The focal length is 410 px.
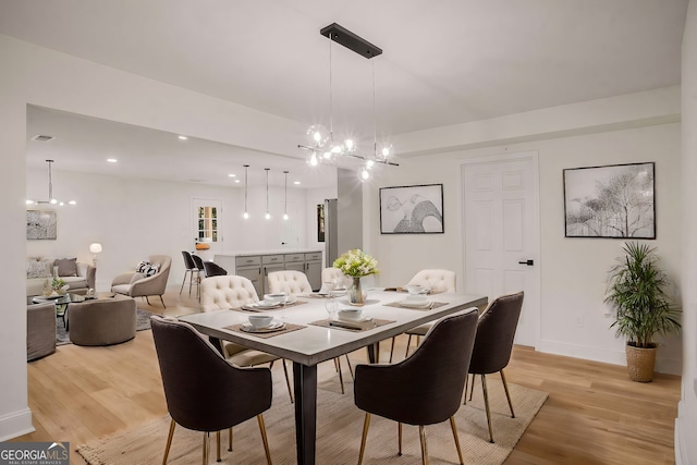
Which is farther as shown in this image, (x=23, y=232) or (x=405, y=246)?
(x=405, y=246)

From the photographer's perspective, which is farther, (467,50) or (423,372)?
(467,50)

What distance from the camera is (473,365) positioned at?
2520 mm

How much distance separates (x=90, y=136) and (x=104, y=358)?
2.62m

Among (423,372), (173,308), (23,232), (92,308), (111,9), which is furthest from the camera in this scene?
(173,308)

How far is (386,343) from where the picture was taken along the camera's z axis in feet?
15.7

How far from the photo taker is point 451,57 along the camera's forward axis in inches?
113

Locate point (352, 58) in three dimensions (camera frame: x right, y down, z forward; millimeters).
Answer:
(27, -1218, 2873)

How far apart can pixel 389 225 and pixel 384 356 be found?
1.91m

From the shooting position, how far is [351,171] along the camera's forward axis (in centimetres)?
636

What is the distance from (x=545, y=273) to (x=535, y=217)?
0.62m

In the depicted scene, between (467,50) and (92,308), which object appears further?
(92,308)

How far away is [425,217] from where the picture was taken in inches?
207

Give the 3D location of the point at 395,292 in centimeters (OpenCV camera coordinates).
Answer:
(41, 52, 355)

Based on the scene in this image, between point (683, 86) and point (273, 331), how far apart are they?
2.80 m

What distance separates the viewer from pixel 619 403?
306 centimetres

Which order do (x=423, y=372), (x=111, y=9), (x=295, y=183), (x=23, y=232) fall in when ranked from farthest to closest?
(x=295, y=183), (x=23, y=232), (x=111, y=9), (x=423, y=372)

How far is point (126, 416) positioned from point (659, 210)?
4715 mm

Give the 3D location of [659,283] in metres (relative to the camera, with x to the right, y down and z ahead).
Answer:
(2.80, 0.46, 3.71)

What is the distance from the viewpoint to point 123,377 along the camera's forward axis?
364 cm

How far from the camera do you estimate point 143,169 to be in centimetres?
752

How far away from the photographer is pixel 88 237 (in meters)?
8.18

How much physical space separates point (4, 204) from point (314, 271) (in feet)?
19.0
